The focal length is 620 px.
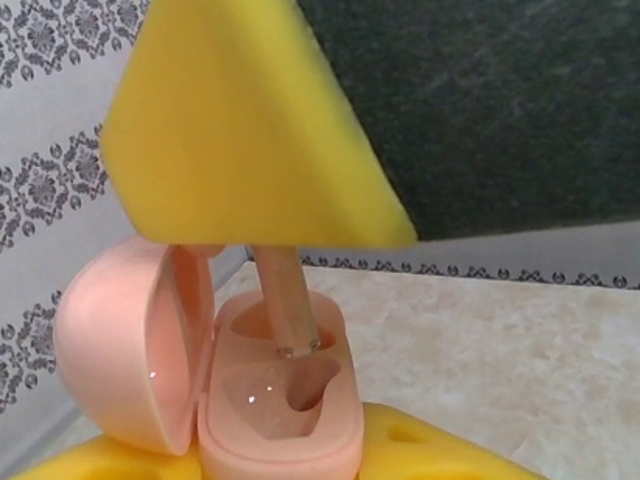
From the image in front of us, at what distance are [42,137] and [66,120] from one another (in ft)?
0.109

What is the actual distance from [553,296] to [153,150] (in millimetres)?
597

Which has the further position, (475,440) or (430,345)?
(430,345)

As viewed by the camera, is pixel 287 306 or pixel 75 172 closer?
pixel 287 306

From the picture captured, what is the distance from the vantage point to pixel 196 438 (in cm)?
7.4

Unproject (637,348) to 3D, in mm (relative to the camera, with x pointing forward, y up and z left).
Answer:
(521, -88, -259)

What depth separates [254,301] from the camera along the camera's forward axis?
0.096m

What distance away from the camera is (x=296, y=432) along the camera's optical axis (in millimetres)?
77

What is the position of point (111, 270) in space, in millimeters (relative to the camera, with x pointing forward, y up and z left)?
(73, -4, 25)

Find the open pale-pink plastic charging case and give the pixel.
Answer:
[268, 437]

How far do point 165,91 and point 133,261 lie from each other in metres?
0.024

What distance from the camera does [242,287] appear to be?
745mm

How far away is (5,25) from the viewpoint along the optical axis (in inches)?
20.81

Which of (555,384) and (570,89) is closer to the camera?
(570,89)

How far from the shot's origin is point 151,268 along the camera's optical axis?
7.3cm

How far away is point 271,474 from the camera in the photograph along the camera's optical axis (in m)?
0.065

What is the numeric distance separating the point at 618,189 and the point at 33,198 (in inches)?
23.45

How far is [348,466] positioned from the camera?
68 mm

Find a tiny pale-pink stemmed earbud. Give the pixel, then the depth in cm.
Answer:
[284,309], 8.3 cm
